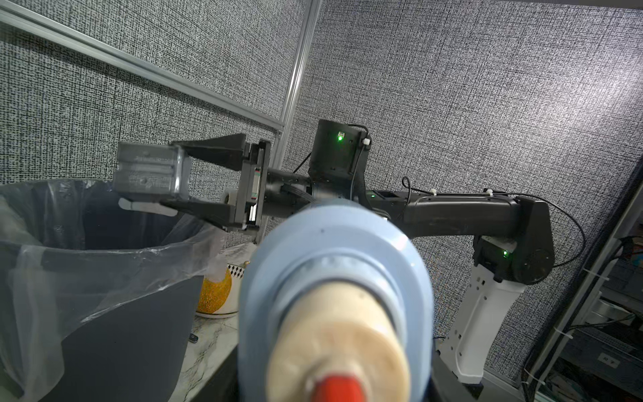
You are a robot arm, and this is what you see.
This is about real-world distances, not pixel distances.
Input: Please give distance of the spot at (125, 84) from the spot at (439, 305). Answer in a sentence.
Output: The distance of the spot at (125, 84) from the spot at (439, 305) is about 95.9 centimetres.
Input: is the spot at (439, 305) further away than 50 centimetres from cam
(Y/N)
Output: Y
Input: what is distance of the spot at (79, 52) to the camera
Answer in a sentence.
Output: In this image, the depth of the spot at (79, 52) is roughly 36.5 centimetres.
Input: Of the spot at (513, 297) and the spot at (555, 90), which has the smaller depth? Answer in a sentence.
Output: Of the spot at (513, 297) and the spot at (555, 90), the shallower in depth is the spot at (513, 297).
